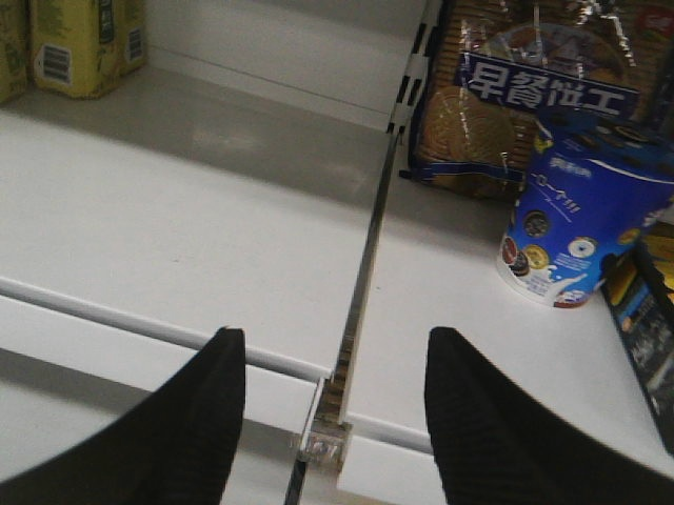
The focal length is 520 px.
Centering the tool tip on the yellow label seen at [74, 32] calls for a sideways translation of 206 mm to the left.
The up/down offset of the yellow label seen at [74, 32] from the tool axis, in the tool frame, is 75 mm up.
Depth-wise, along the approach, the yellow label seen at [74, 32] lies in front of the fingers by 344 mm.
